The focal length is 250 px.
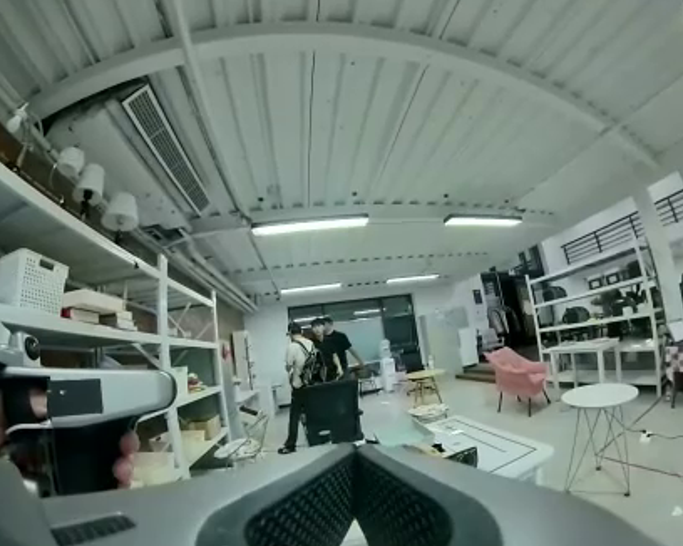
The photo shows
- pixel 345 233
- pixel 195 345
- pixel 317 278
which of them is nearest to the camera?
pixel 195 345

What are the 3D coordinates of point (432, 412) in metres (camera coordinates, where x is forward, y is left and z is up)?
(2.119, -0.892, -1.334)

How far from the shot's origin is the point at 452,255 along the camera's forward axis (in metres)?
5.184

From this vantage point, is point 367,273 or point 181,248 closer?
point 181,248

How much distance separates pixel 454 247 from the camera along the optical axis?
4.761m

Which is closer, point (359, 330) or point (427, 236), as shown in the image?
point (427, 236)

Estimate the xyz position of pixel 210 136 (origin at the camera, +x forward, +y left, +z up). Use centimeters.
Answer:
(186.6, 103.6, 111.8)

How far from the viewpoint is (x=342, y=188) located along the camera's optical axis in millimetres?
2781

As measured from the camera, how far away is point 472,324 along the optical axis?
560.4 centimetres

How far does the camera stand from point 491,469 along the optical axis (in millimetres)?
517

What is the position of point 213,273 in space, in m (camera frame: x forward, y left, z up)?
(3.617, 1.905, 0.034)

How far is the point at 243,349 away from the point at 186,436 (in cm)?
349.4

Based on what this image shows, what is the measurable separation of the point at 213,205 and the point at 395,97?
2.108m

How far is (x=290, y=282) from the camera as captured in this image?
531.2 centimetres

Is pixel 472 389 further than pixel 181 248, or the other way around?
pixel 472 389

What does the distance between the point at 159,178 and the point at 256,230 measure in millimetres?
1009

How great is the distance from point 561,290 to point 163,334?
509.6cm

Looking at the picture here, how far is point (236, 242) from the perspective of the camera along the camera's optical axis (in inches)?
141.97

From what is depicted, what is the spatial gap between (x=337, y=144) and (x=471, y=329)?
17.160 feet

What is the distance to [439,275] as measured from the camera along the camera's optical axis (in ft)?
17.951

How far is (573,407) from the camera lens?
2.097 m

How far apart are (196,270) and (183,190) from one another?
159.7 cm

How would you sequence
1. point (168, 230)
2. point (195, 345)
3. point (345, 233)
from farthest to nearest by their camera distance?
point (345, 233) → point (168, 230) → point (195, 345)
